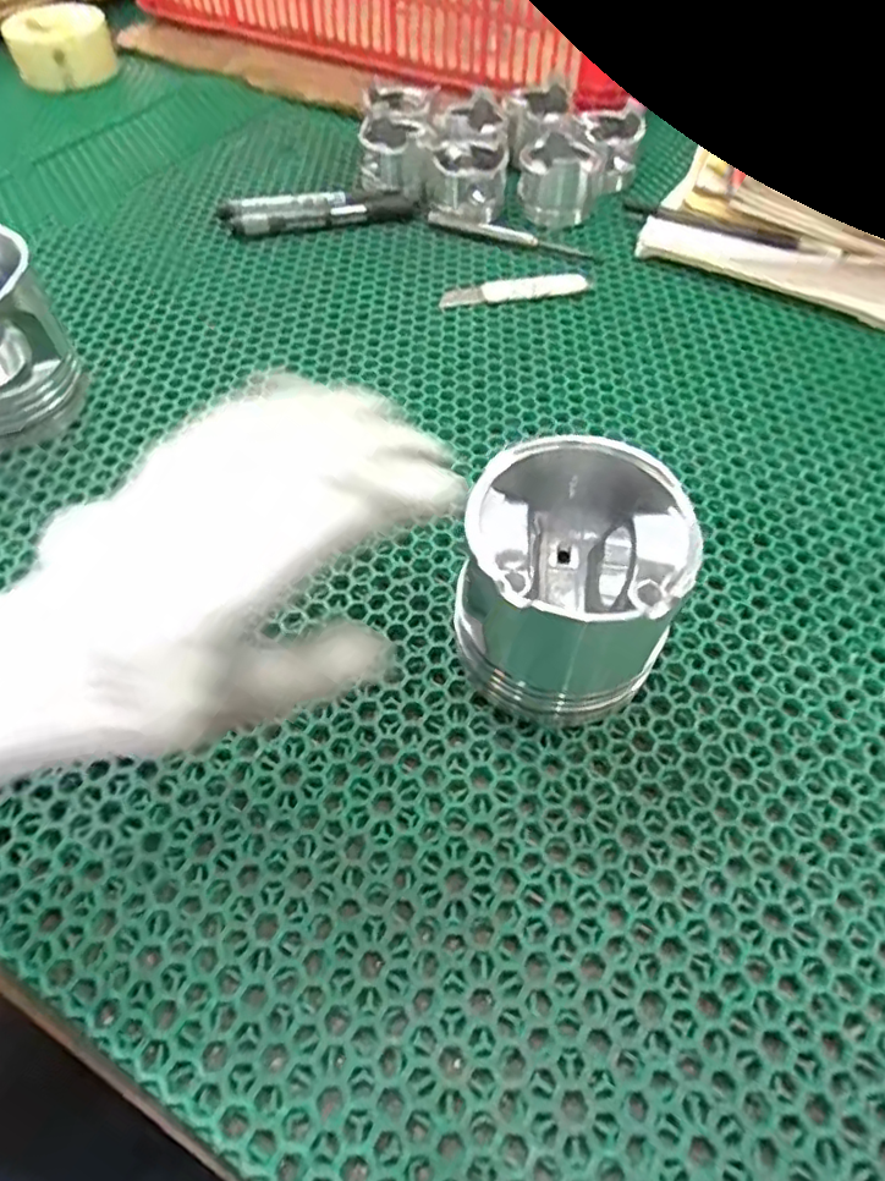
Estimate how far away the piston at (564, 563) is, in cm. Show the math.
Edge pixels: (577, 435), (577, 725)
Actual size ~ 12.8 cm
Size in pixels = 725 - 435 = 290 px
Focal length ~ 710 px
Depth = focal length * actual size / size in pixels = 710 * 12.8 / 290 = 31.3 cm
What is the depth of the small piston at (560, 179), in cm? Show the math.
Edge pixels: (555, 127), (555, 231)
Actual size ~ 8.4 cm
Size in pixels = 231 - 127 = 104 px
Depth = focal length * actual size / size in pixels = 710 * 8.4 / 104 = 57.3 cm
